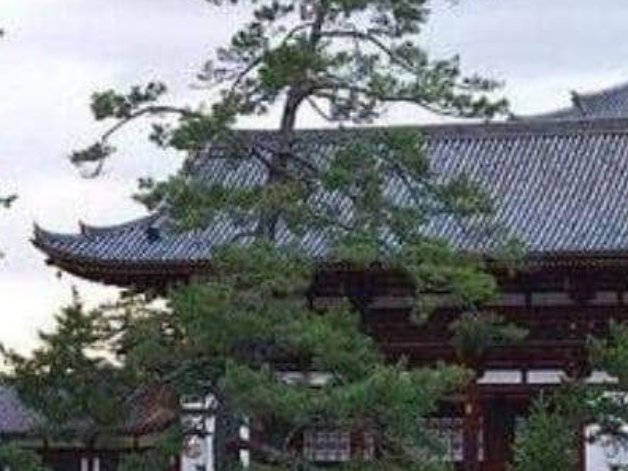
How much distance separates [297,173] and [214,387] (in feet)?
36.8

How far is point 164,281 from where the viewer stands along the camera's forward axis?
2201 inches

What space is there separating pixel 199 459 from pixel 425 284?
13058 mm

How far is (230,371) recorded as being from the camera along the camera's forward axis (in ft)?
127

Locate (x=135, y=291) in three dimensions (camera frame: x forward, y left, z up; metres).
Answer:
(55.75, 4.14, -1.31)

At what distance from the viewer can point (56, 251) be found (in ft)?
183

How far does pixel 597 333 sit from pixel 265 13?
17180 millimetres

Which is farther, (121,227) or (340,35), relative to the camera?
(121,227)

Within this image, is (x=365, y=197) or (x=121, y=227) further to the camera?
(x=121, y=227)

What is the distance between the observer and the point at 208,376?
4069cm

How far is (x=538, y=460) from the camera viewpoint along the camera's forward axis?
46.8 meters

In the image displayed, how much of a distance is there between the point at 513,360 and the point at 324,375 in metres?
4.92

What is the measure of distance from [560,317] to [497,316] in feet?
4.87

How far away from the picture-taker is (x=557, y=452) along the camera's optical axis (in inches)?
1847

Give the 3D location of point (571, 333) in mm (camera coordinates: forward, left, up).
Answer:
(53995, -5971, -2282)

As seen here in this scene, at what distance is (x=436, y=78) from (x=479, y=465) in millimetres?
17314

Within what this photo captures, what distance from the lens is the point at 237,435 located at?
137 ft

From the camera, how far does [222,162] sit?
58.9 meters

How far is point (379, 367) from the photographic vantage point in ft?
131

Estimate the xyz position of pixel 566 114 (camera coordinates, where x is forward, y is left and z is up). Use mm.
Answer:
(69919, -7579, 3649)
